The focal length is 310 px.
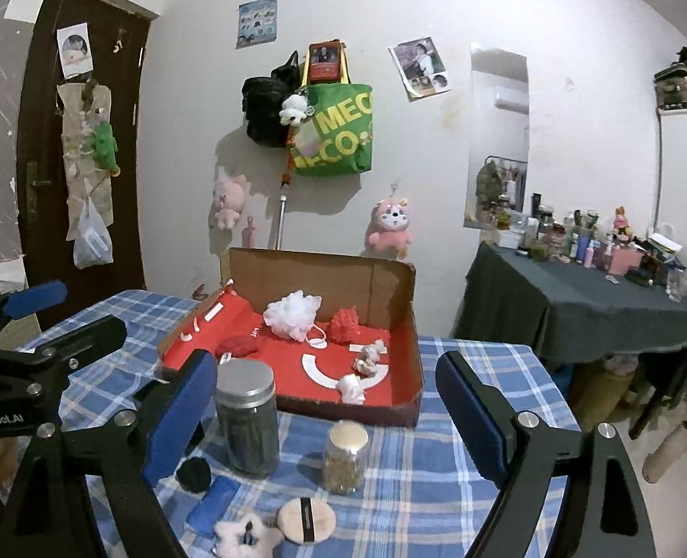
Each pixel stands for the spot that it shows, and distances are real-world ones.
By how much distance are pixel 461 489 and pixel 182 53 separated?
6.501 ft

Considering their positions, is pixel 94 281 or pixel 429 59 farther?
pixel 94 281

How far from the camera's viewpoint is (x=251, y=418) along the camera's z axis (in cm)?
24.1

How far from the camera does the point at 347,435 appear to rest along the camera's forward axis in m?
0.26

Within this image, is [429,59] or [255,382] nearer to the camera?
[255,382]

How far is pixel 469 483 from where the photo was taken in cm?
26.9

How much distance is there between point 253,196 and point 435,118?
923mm

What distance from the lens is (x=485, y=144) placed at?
47.23 inches

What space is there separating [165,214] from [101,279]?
20.34 inches

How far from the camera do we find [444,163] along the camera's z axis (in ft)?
4.13

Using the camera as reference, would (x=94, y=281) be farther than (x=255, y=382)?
Yes

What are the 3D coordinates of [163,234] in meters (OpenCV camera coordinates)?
(-1.024, -0.248, 1.552)

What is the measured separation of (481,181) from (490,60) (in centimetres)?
59.9

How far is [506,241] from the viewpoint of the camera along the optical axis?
1.24 metres

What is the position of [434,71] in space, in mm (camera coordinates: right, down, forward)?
(420, -912, 1118)

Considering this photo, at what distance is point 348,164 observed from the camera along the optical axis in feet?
3.77

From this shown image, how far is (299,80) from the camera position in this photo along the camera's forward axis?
1.12 meters
